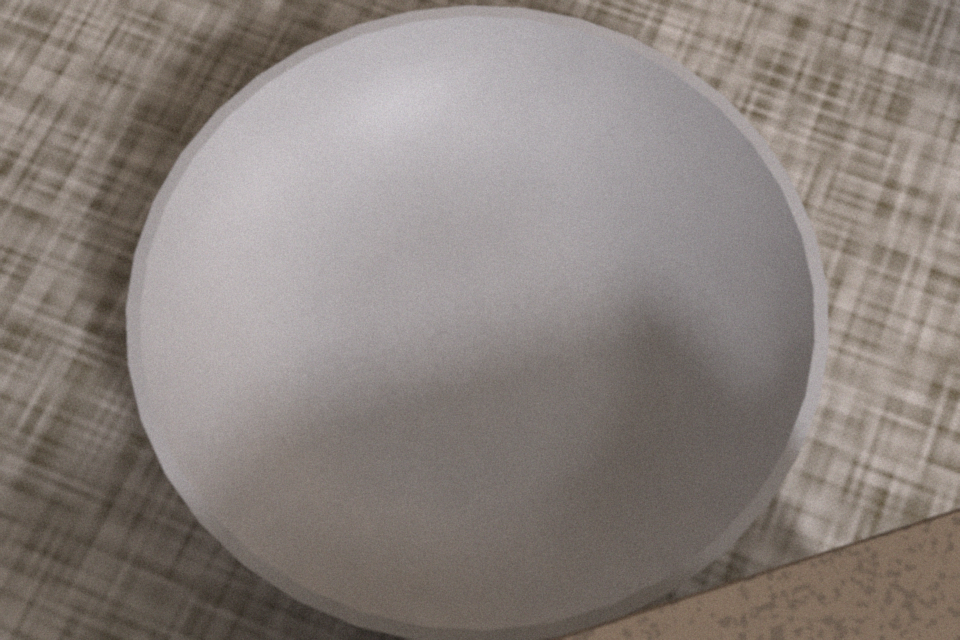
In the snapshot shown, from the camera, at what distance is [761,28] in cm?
42.7

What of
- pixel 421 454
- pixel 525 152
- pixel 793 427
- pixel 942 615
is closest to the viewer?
pixel 942 615

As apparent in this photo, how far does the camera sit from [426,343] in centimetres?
38.8

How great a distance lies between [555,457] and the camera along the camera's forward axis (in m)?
0.376

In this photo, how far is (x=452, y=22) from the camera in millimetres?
395

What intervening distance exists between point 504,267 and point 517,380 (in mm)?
28

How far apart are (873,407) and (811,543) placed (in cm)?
3.6

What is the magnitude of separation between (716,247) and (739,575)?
74mm

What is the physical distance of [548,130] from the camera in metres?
0.403

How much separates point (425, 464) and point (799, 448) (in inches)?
3.23

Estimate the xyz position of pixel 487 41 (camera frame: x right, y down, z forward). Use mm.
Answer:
(2, -65, 397)

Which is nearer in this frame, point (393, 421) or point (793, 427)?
point (793, 427)

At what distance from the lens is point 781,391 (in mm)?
363

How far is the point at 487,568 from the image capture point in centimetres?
35.9

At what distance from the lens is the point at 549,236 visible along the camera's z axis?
39.9 cm

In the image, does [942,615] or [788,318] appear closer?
[942,615]

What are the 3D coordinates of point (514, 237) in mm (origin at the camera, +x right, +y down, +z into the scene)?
(8, -19, 399)

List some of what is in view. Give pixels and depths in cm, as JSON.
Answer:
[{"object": "bowl", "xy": [477, 324], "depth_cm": 39.0}]
